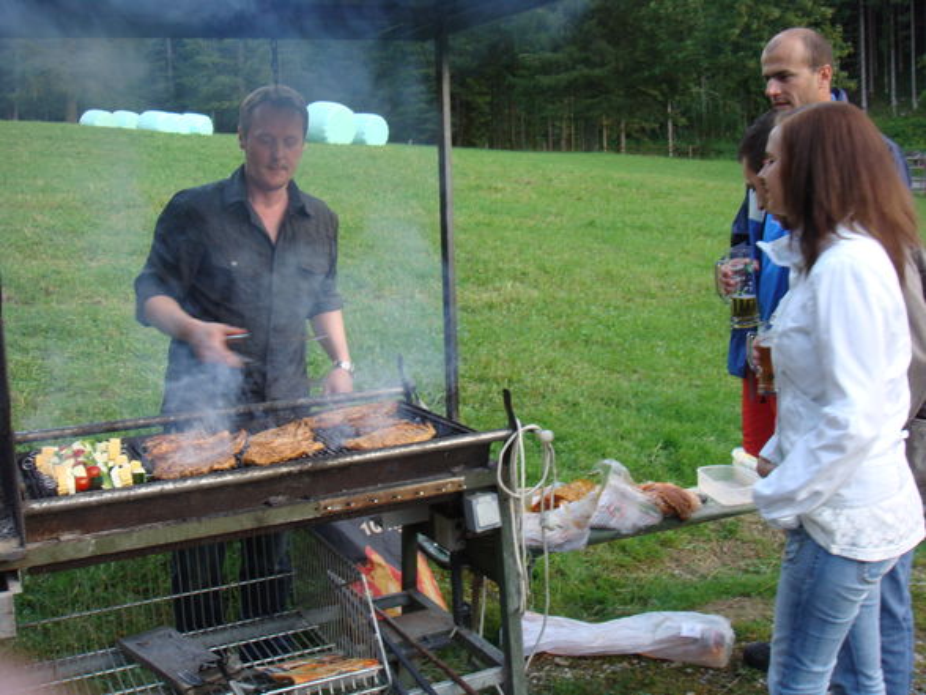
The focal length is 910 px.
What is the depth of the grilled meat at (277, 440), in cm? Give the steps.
Endpoints: (241, 461), (321, 441)
Real size: about 25.8 cm
Apparent size = sqrt((321 - 241)^2 + (461 - 441)^2) = 82 px
Distance from the camera = focal length * real size / apparent size = 910 * 25.8 / 82 = 286.3 cm
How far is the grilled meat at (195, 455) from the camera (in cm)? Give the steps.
Endpoints: (144, 457), (243, 448)
Real size: about 31.1 cm
Apparent size = sqrt((243 - 144)^2 + (457 - 448)^2) = 99 px
Distance from the camera = focal length * real size / apparent size = 910 * 31.1 / 99 = 285.9 cm
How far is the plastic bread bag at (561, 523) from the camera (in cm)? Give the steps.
Endpoints: (522, 527), (599, 499)
Real size: about 33.9 cm
Apparent size = sqrt((599 - 522)^2 + (527 - 499)^2) = 82 px
Distance from the camera = focal length * real size / apparent size = 910 * 33.9 / 82 = 376.2 cm
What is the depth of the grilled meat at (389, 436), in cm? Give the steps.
Endpoints: (343, 444), (435, 429)
Real size: about 30.3 cm
Apparent size = sqrt((435 - 343)^2 + (444 - 429)^2) = 93 px
Distance from the camera = focal length * real size / apparent size = 910 * 30.3 / 93 = 296.5 cm
